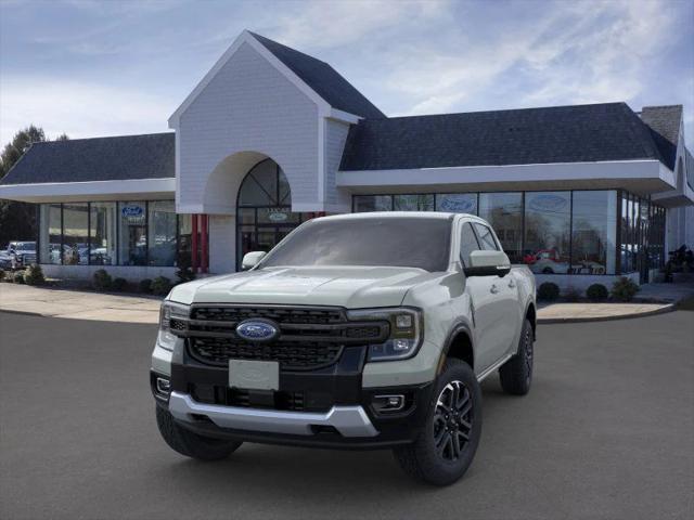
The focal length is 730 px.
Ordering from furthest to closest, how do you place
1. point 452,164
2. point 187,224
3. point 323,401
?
point 187,224
point 452,164
point 323,401

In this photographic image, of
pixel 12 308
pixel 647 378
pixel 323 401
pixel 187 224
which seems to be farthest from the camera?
pixel 187 224

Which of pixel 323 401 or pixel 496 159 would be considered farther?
pixel 496 159

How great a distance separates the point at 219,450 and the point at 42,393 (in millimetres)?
3651

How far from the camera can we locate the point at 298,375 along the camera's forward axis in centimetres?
440

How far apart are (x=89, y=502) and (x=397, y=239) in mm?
3044

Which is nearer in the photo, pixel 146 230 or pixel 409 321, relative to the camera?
pixel 409 321

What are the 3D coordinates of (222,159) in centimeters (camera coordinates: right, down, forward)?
(-430, -348, 2519)

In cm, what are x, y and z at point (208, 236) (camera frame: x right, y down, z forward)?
(-523, -88, 2750)

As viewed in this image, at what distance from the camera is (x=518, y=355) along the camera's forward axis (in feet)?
25.2

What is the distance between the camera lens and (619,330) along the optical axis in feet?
46.7

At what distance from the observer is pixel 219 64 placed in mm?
25031

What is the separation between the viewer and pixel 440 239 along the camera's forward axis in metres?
5.98

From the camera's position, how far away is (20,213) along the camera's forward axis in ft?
213

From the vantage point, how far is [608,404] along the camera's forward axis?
7.51 meters

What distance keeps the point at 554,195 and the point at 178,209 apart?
13.0m

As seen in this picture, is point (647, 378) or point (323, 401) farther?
point (647, 378)

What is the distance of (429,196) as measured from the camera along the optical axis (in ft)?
81.9

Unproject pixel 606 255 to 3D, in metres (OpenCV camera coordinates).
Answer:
(8.20, -0.15, 22.95)

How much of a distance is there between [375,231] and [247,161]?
20693 millimetres

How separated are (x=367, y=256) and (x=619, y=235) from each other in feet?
61.8

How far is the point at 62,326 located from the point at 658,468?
13210 mm

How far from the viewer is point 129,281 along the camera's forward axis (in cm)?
2867
